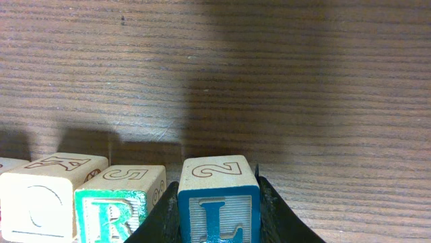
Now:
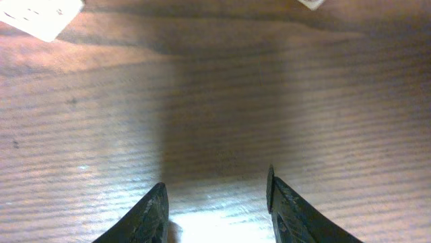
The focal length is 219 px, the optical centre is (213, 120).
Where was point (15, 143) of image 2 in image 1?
[123, 20]
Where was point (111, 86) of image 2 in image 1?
out of view
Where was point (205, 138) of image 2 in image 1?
[327, 47]
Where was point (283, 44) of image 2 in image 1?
out of view
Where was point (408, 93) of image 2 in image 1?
out of view
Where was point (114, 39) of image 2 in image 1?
out of view
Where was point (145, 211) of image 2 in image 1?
on the gripper
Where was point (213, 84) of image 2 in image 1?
out of view
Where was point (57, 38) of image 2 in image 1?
out of view
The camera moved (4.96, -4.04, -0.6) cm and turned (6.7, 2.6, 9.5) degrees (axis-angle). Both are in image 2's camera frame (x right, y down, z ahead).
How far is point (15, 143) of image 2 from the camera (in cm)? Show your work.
Match in image 1: (123, 20)
Lens distortion: small
Without the rotation = (123, 20) rotated by (-6.7, -2.6, -9.5) degrees = (102, 64)
Parallax in x = 102 - 15 = 87 px
Pixels from centre = 102 - 213 = -111 px
Depth = (focal length × move right - pixels from centre × move ahead) / parallax = (219 × 4.96 - (-111) × (-0.6)) / 87 = (1086.24 - 66.6) / 87 = 1019.64 / 87 = 11.7 cm
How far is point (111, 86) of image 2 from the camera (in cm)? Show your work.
Match in image 1: out of view, so can't triangulate
Depth ≈ 11.7 cm
